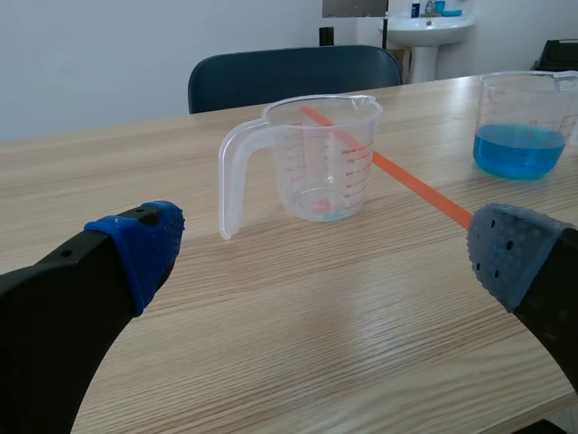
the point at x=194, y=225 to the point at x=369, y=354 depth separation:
121 mm
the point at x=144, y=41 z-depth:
1153 mm
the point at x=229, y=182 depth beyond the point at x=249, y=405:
106 mm
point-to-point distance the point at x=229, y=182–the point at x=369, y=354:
161 mm
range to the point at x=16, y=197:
375 mm
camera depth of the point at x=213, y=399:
173 mm
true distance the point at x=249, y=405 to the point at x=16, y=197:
361 mm
